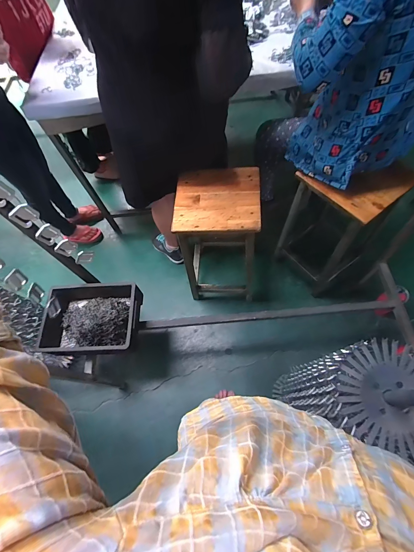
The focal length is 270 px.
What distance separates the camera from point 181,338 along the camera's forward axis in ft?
4.50

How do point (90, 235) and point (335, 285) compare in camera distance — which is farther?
point (90, 235)

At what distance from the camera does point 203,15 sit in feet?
1.89

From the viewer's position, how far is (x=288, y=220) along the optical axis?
123.8 centimetres

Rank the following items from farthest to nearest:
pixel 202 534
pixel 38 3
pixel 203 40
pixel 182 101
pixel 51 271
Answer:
pixel 51 271, pixel 38 3, pixel 182 101, pixel 203 40, pixel 202 534

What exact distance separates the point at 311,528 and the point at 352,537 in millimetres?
39

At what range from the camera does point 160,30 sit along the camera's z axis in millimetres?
653

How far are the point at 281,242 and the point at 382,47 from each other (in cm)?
85.8

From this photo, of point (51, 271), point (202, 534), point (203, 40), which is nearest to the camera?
point (202, 534)

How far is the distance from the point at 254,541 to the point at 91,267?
1756mm

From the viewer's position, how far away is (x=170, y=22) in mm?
635

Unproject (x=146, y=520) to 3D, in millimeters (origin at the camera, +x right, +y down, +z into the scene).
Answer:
(-35, 140, 156)

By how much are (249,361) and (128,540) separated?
4.015 ft

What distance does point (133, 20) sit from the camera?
636mm

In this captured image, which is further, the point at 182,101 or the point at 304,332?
the point at 304,332

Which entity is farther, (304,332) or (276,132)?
(304,332)

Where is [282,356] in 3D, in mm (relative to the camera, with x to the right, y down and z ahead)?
(355, 375, 1270)

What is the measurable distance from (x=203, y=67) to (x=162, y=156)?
13.41 inches

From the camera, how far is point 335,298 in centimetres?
138.9

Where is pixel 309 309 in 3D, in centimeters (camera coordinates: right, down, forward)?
(37.2, 12.2, 98.9)

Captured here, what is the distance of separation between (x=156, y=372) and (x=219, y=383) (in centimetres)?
30.7

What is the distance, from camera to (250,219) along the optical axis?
2.992ft

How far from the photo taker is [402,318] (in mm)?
983
